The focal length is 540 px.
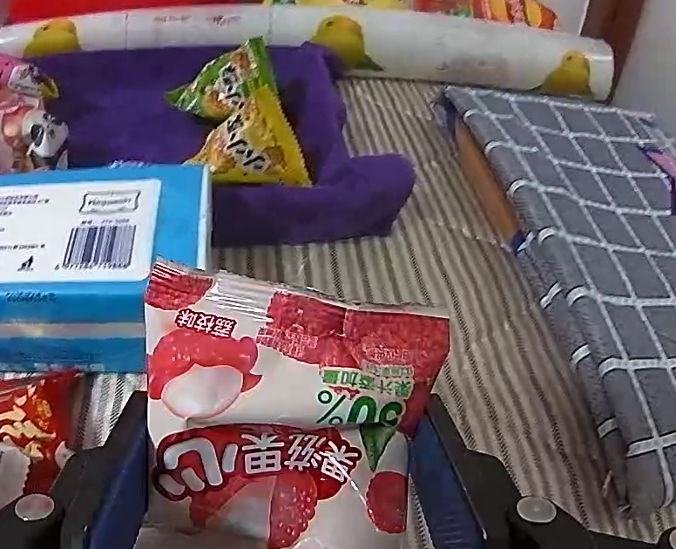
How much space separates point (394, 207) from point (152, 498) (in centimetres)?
23.9

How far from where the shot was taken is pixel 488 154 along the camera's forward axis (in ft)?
1.126

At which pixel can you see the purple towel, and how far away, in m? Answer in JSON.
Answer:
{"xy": [110, 92], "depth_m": 0.399}

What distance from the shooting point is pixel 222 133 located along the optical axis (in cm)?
30.6

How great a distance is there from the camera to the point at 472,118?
1.205 feet

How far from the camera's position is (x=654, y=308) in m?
0.278

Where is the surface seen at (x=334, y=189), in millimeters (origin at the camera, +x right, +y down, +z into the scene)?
(-2, -46, 290)

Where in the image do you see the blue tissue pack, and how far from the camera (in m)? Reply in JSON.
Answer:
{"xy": [53, 267], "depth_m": 0.198}

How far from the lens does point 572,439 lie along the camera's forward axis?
23.9cm

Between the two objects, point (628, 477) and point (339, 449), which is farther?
point (628, 477)

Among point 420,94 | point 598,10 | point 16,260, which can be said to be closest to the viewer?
point 16,260

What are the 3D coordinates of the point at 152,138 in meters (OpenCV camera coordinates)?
(-0.133, -0.099, 0.363)

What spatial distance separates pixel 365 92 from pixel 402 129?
6.5 cm

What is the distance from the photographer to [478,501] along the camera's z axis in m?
0.077

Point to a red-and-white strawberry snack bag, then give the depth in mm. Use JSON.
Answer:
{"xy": [289, 432], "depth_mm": 101}

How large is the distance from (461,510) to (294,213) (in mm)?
228

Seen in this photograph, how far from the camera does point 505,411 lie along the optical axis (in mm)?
248

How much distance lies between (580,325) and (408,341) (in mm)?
181

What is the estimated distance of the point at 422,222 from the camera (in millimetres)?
339

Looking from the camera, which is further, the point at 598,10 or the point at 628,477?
the point at 598,10
